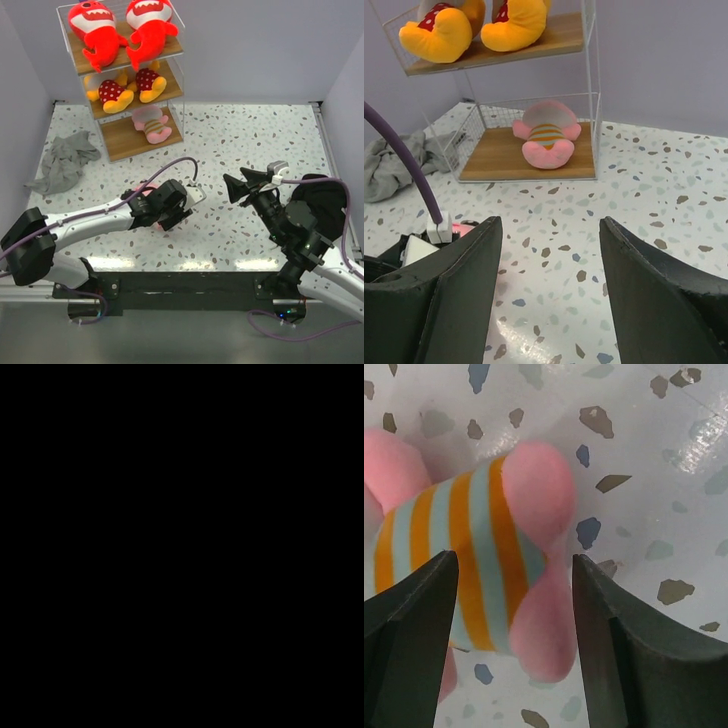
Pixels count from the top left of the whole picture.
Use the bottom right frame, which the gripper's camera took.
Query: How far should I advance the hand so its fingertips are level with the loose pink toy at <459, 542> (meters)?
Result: About 0.011 meters.
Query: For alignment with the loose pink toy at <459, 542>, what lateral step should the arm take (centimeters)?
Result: Just about 2.3 centimeters to the left.
